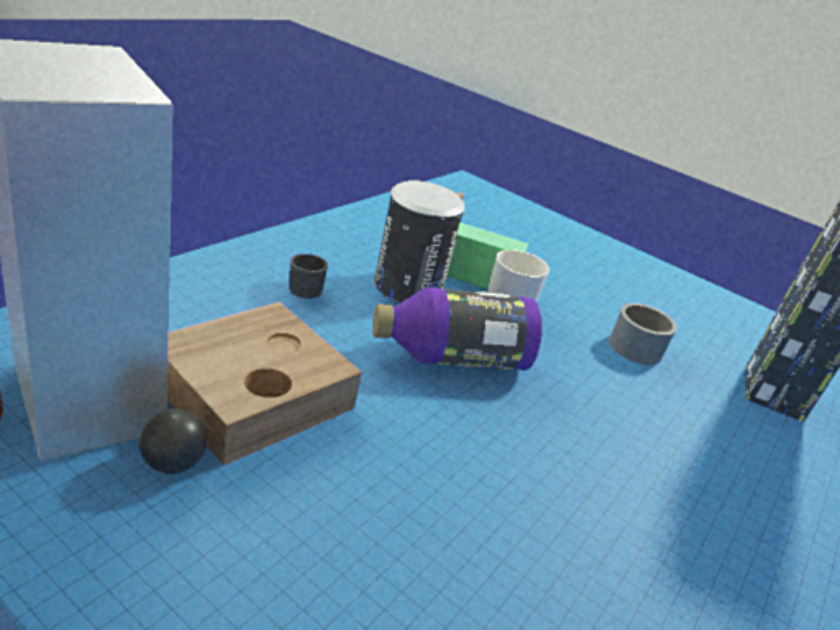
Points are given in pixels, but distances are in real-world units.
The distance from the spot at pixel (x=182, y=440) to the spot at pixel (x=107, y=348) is 7.4 cm.
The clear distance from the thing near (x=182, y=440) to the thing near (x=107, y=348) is 1.1 cm.
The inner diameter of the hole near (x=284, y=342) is 2.7 cm.
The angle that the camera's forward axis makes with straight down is 59 degrees.
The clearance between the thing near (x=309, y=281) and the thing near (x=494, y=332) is 8.2 cm.
